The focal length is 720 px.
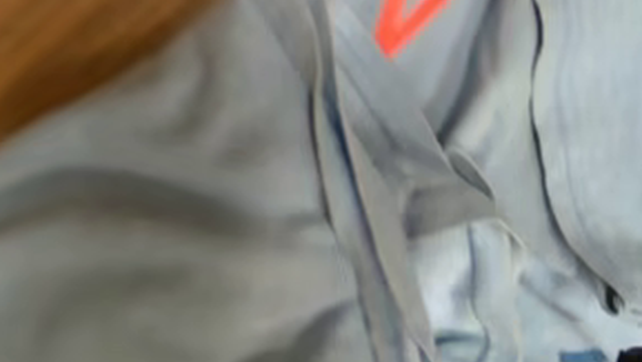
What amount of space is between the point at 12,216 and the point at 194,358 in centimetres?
9.2

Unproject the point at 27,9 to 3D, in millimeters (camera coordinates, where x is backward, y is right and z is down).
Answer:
(-255, -108, -63)

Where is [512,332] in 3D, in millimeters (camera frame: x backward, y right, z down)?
(-303, 76, 60)

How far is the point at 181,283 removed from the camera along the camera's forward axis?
0.286 meters

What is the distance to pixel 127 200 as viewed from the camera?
276 millimetres

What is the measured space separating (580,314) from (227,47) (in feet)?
0.571

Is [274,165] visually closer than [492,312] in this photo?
Yes

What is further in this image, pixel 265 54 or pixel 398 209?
pixel 398 209

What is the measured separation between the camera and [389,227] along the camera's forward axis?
29.0 centimetres

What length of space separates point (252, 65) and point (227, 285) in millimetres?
88

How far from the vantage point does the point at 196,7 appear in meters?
0.261

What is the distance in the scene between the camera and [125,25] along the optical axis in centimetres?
26.0

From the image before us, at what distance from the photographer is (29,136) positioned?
0.872 ft

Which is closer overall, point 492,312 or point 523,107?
point 523,107

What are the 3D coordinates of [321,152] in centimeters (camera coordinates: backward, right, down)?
(-27.8, -0.1, -1.1)

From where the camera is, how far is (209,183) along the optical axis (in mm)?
278

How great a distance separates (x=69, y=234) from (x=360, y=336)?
0.403 feet

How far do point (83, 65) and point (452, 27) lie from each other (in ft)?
0.448

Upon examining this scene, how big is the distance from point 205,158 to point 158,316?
6.7cm

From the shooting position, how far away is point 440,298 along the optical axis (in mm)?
298

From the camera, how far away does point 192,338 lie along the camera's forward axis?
11.52 inches
